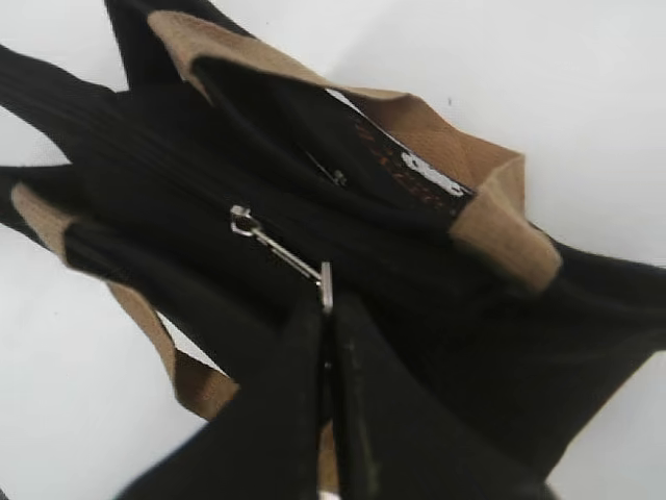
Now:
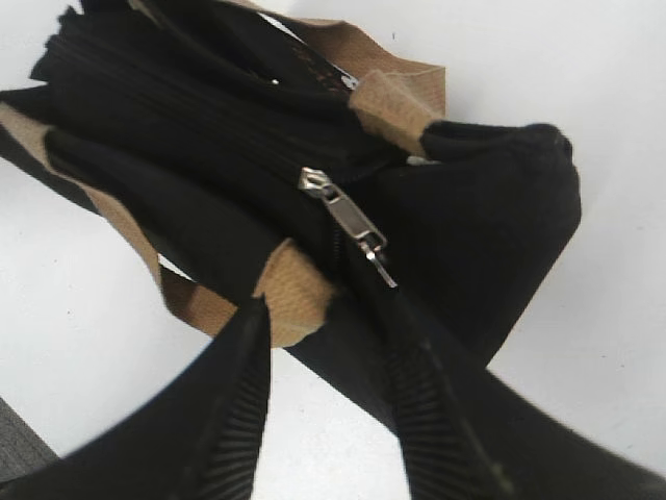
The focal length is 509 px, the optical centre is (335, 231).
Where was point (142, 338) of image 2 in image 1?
[141, 418]
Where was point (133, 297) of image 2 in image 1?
[134, 371]
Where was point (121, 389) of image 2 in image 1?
[114, 476]
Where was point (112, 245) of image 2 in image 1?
[114, 310]
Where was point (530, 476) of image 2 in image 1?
on the gripper
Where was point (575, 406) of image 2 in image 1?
out of view
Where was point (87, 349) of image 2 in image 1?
[79, 427]
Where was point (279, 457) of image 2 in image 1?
out of view
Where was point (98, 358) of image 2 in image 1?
[90, 439]
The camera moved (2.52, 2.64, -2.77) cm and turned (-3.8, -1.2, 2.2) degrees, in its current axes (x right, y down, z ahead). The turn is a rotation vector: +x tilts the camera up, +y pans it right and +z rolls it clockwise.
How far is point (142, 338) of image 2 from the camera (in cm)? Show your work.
In image 1: (141, 418)
Lens distortion: small
With the camera's turn undone = (141, 418) rotated by (3.8, 1.2, -2.2) degrees = (164, 386)
Parallax in y = 386 - 338 = 48 px
Pixels from centre = 386 - 231 = 155 px
Depth = (focal length × move down - pixels from centre × move ahead) / parallax = (509 × 2.64 - 155 × (-2.77)) / 48 = (1343.76 - (-429.35)) / 48 = 1773.11 / 48 = 36.9 cm
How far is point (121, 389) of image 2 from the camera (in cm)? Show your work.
In image 1: (114, 476)
Lens distortion: small
With the camera's turn undone = (114, 476) rotated by (3.8, 1.2, -2.2) degrees = (141, 441)
Parallax in y = 441 - 389 = 52 px
Pixels from centre = 441 - 231 = 210 px
Depth = (focal length × move down - pixels from centre × move ahead) / parallax = (509 × 2.64 - 210 × (-2.77)) / 52 = (1343.76 - (-581.7)) / 52 = 1925.46 / 52 = 37.0 cm
